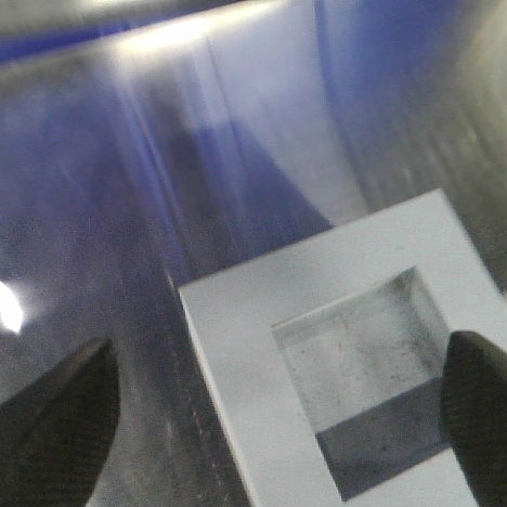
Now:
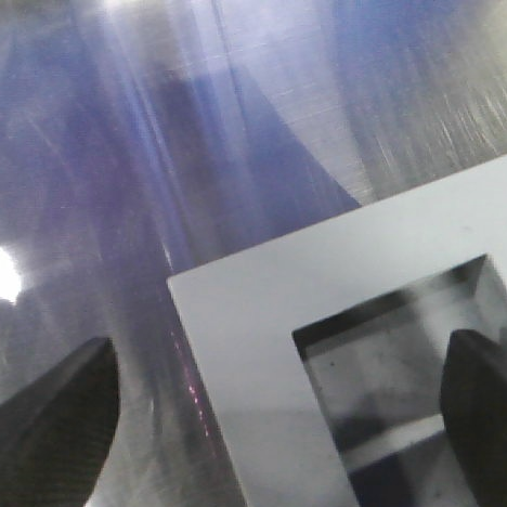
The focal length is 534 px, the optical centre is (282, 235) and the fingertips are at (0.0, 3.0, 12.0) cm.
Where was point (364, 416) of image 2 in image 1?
[327, 391]
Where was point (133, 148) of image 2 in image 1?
[145, 190]
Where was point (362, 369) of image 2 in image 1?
[326, 356]
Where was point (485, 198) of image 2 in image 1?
[415, 224]
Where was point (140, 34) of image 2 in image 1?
[151, 97]
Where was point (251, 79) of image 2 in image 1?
[250, 133]
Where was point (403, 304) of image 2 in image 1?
[357, 306]
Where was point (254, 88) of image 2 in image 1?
[251, 139]
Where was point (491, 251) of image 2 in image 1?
[418, 264]
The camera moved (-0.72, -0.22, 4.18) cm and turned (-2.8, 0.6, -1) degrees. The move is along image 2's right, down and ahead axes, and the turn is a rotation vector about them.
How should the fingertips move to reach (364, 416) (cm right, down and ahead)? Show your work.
Same point in image 1: (327, 391)
Lens distortion: small
Without the rotation = (327, 391) rotated by (2.8, -0.6, 1) degrees = (318, 364)
Shift in y = 364 - 416 = -52 px
Pixels from centre = 364 - 235 = 129 px
Depth = (focal length × move down - pixels from centre × move ahead) / shift = (534 × (-0.22) - 129 × 4.18) / (-52) = (-117.48 - 539.22) / (-52) = -656.7 / (-52) = 12.6 cm
Right of the camera = (x - centre x) × depth / focal length = (364 - 282) × 12.6 / 534 = 1.9 cm
Down from the camera = (y - centre y) × depth / focal length = (416 - 235) × 12.6 / 534 = 4.3 cm
From the fingertips = (right, down, depth) - fingertips = (1.9, 4.3, 12.6) - (0.0, 3.0, 12.0) = (1.9, 1.3, 0.6) cm
Would the fingertips close on that exact spot? maybe
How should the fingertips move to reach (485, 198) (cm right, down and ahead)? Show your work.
Same point in image 1: (415, 224)
Lens distortion: small
Without the rotation = (415, 224) rotated by (2.8, -0.6, 1) degrees = (410, 200)
Shift in x = 410 - 485 = -75 px
Pixels from centre = 410 - 282 = 128 px
Depth = (focal length × move right - pixels from centre × move ahead) / shift = (534 × (-0.72) - 128 × 4.18) / (-75) = (-384.48 - 535.04) / (-75) = -919.52 / (-75) = 12.3 cm
Right of the camera = (x - centre x) × depth / focal length = (485 - 282) × 12.3 / 534 = 4.7 cm
Down from the camera = (y - centre y) × depth / focal length = (198 - 235) × 12.3 / 534 = -0.9 cm
From the fingertips = (right, down, depth) - fingertips = (4.7, -0.9, 12.3) - (0.0, 3.0, 12.0) = (4.7, -3.9, 0.3) cm
Would the fingertips close on that exact spot? no
